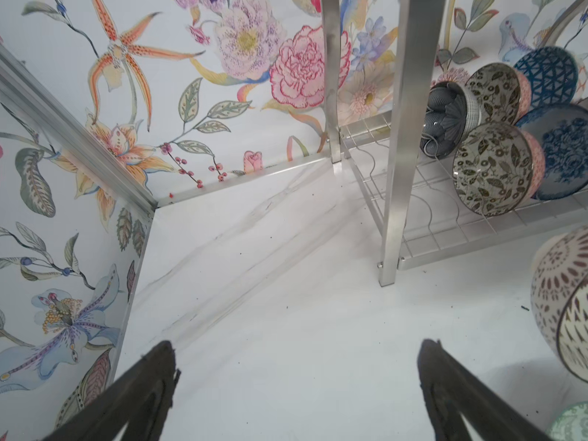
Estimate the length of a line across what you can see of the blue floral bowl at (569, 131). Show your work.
Real size ≈ 10.7 cm
Edge pixels: (556, 104), (577, 190)
Apparent size = √((577 - 556)² + (190 - 104)²) = 89 px
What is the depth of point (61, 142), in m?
0.44
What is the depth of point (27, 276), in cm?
35.3
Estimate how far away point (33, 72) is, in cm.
39.1
